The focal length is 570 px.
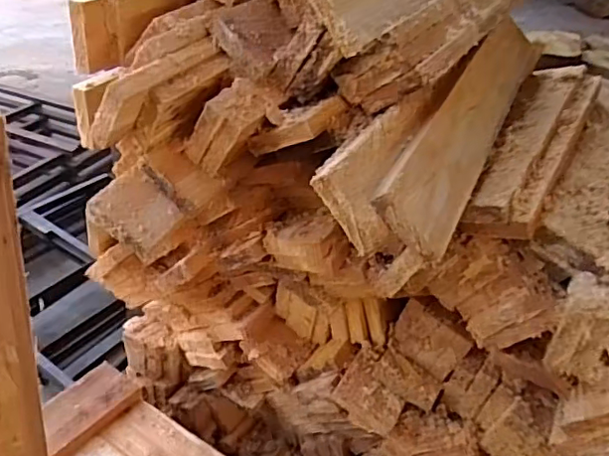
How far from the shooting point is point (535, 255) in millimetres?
582

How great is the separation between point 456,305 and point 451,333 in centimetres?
5.5

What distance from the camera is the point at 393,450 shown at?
0.684m

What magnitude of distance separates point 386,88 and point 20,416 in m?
0.412

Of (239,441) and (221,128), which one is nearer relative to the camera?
(221,128)

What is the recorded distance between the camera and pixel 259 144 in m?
0.546

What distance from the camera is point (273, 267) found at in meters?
0.646

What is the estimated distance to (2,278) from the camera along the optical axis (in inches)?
10.07

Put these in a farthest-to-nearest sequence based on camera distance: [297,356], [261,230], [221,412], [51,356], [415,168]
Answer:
[51,356] > [221,412] > [297,356] > [261,230] > [415,168]

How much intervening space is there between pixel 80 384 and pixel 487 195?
558mm

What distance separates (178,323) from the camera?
81.6cm

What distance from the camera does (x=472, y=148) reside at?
58.0 cm

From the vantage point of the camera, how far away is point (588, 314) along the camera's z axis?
0.524 metres

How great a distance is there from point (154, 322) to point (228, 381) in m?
0.138

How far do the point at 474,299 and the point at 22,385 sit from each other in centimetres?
44.4

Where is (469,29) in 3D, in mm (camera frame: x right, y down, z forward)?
(173, -210, 622)

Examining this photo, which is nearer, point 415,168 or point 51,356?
point 415,168

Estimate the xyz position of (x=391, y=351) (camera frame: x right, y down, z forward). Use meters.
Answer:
(0.101, 0.145, 0.690)

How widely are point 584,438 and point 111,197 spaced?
48.2cm

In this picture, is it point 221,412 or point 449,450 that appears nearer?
point 449,450

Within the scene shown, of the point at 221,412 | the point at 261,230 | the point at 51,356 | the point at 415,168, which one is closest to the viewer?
the point at 415,168

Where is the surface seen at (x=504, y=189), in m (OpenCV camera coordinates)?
(0.186, -0.037, 0.560)

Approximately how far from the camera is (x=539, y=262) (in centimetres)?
58.1
